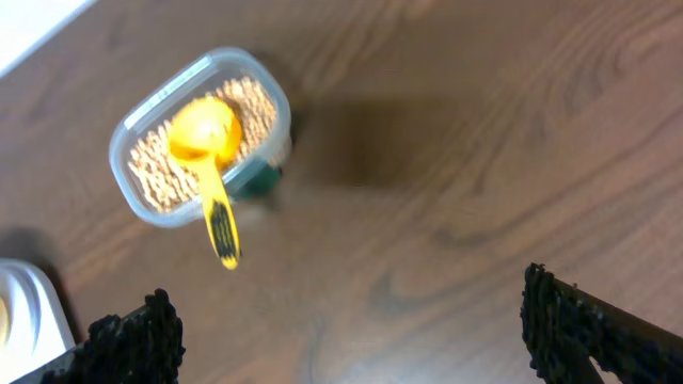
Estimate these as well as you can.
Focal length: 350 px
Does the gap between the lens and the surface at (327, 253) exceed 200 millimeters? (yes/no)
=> Yes.
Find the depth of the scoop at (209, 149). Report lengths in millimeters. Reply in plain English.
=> Relative to the camera, the scoop at (209, 149) sits at a depth of 312 millimeters.
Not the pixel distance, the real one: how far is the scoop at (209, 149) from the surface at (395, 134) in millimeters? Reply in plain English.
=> A string stretched from the scoop at (209, 149) to the surface at (395, 134) would measure 174 millimeters.
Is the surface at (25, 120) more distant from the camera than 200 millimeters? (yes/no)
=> Yes.
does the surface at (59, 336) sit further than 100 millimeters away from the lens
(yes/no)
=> Yes.
